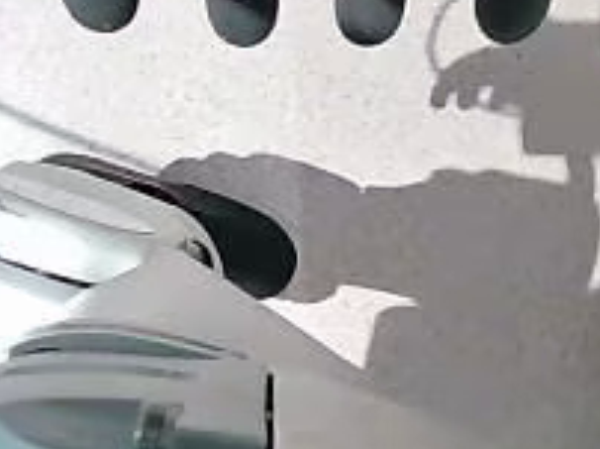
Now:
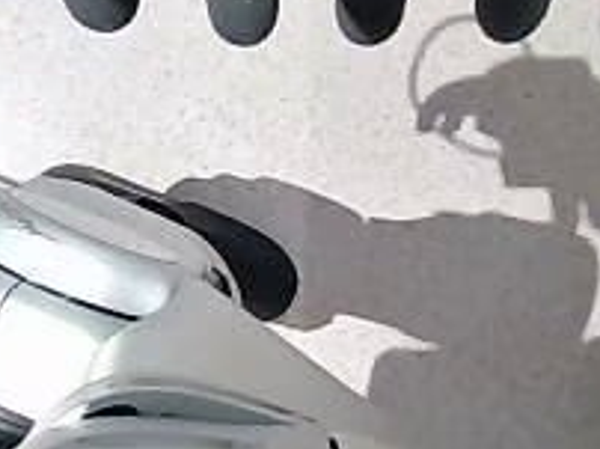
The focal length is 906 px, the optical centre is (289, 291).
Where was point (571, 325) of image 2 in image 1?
[575, 281]
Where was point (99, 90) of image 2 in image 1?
[86, 78]
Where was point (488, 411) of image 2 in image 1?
[496, 375]
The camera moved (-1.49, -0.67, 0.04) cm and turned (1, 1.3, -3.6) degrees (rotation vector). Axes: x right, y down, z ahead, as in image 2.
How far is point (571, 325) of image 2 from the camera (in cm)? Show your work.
Match in image 1: (575, 281)
Lens distortion: small
With the camera's turn undone = (575, 281) rotated by (-1, -1.3, 3.6) degrees = (552, 314)
Shift in x = 552 - 571 = -19 px
Pixels from centre = 552 - 289 = 263 px
Depth = (focal length × move right - pixels from centre × move ahead) / shift = (906 × (-1.49) - 263 × 0.04) / (-19) = (-1349.94 - 10.52) / (-19) = -1360.46 / (-19) = 71.6 cm
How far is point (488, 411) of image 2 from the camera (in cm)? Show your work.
Match in image 1: (496, 375)
Lens distortion: small
With the camera's turn undone = (496, 375) rotated by (-1, -1.3, 3.6) degrees = (469, 403)
Shift in x = 469 - 488 = -19 px
Pixels from centre = 469 - 289 = 180 px
Depth = (focal length × move right - pixels from centre × move ahead) / shift = (906 × (-1.49) - 180 × 0.04) / (-19) = (-1349.94 - 7.2) / (-19) = -1357.14 / (-19) = 71.4 cm
